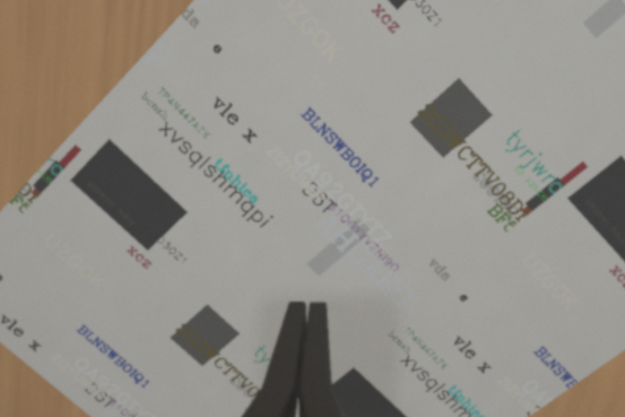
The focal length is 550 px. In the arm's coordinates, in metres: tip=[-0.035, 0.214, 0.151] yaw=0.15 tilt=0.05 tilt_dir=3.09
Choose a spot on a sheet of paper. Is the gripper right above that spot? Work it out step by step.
Sheet of paper: at (388, 153)
Going straight down, the gripper lands at: (332, 200)
Gap right in the picture ≈ 0.020 m
Gap up in the picture ≈ 0.019 m
Picture right, in the arm's axes = (cos(yaw), sin(yaw)) = (cos(0.15), sin(0.15)) = (0.989, 0.149)
Picture up, in the arm's axes = (-sin(yaw), cos(yaw)) = (-0.149, 0.989)
Move = gap right * picture right + gap up * picture up = 0.020 * (0.989, 0.149) + 0.019 * (-0.149, 0.989) = (0.017, 0.022) m
Goal = tip + move = (-0.035, 0.214) + (0.017, 0.022) = (-0.018, 0.236) m
Length of the move = sqrt(0.017^2 + 0.022^2) = 0.028 m
Lined up (within 0.02 m)? 0.028 >= 0.02, so no
